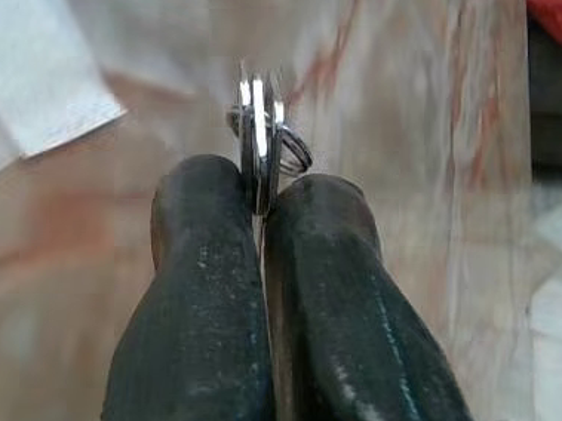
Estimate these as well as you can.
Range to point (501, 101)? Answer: Maybe 55 centimetres.
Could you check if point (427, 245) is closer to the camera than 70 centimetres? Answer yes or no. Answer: Yes
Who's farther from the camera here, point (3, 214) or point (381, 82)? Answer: Point (381, 82) is further away.
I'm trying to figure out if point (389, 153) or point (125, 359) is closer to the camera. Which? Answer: Going with point (125, 359).
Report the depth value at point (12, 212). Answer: 13 centimetres or so.
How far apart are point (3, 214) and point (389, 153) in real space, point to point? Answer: Straight line: 23 centimetres.
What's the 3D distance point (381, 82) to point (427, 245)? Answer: Estimated: 13 centimetres.
